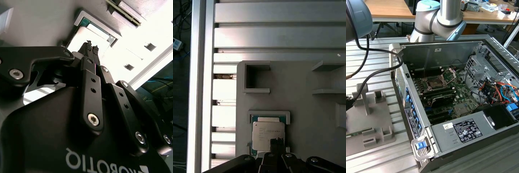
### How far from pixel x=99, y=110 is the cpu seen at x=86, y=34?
It's about 11.5cm.

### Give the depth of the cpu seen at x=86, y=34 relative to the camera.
Somewhere near 16.7cm.

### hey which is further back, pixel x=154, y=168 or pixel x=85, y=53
Pixel x=85, y=53 is further away.

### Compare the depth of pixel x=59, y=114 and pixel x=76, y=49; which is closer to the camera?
Pixel x=59, y=114.

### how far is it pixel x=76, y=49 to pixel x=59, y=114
Best guess: 12.3cm.

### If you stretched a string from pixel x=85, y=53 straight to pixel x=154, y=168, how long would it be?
Around 11.3cm, point to point.

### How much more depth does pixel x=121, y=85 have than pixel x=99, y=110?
5.0cm more distance.

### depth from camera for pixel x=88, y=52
It's about 15.2cm away.

